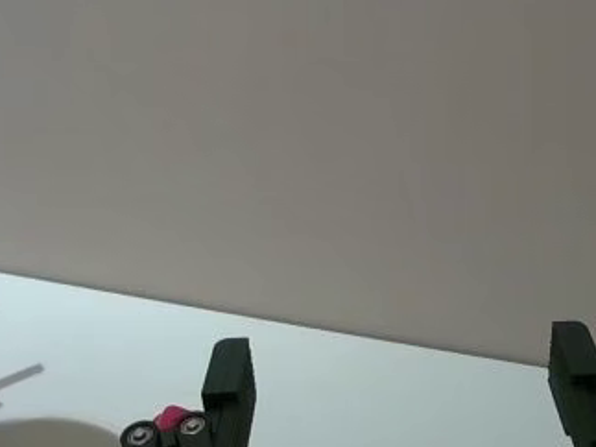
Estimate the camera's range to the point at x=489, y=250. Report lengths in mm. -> Looks like 442 mm.
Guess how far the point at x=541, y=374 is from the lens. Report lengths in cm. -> I'd say 45.0 cm.
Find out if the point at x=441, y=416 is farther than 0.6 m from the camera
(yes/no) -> no
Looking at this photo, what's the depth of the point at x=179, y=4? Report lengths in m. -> Roughly 0.450 m.
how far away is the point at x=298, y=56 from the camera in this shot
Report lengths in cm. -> Its depth is about 43.7 cm.
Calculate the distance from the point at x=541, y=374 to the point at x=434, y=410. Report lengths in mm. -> Around 74 mm, point to point.
